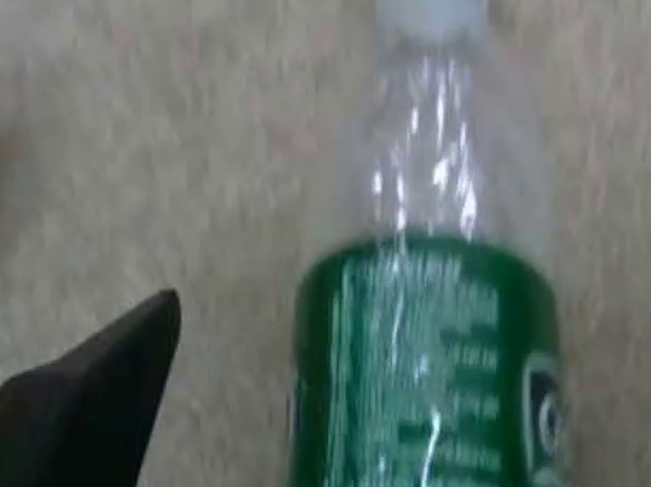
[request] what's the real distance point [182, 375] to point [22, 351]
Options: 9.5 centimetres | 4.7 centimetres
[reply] 4.7 centimetres
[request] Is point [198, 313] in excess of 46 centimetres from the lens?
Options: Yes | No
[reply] No
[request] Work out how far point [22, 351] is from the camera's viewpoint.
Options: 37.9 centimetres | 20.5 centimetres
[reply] 20.5 centimetres
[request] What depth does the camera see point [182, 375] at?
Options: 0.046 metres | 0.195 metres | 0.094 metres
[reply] 0.195 metres
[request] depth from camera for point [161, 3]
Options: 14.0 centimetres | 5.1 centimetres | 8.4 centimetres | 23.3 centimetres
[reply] 23.3 centimetres
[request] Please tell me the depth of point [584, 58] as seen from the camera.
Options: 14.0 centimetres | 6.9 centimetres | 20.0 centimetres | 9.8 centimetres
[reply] 20.0 centimetres
